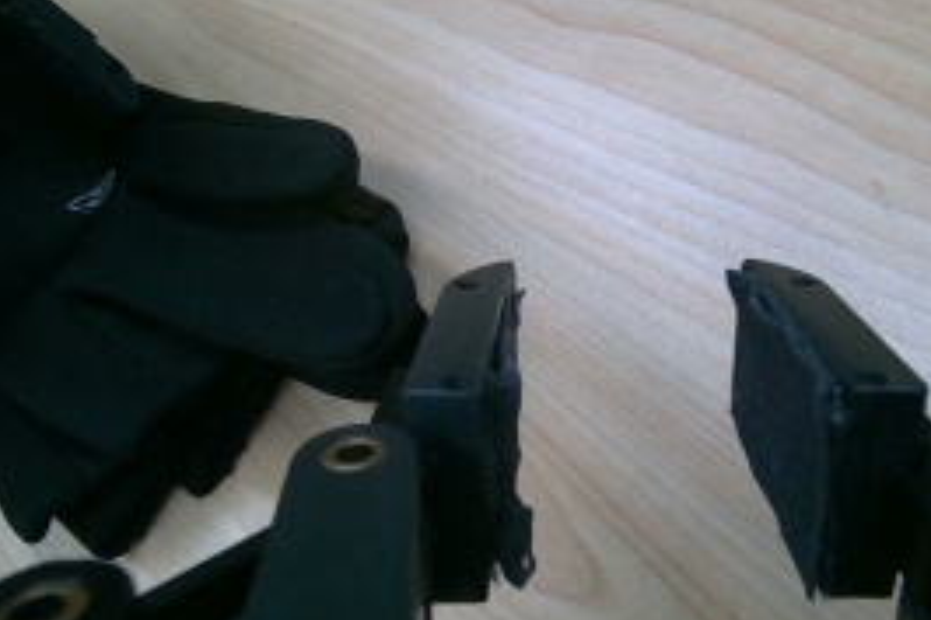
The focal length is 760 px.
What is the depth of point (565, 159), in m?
0.188
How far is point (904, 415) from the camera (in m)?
0.070
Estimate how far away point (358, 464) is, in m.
0.067
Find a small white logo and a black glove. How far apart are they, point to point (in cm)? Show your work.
Small white logo: pixel (85, 204), depth ≈ 18.9 cm
Black glove: pixel (92, 271), depth ≈ 17.7 cm
Difference across the image ≈ 1.9 cm
Depth difference = 18.9 - 17.7 = 1.2 cm
Distance = sqrt(difference across the image^2 + depth difference^2) = sqrt(1.9^2 + 1.2^2) = 2.2 cm
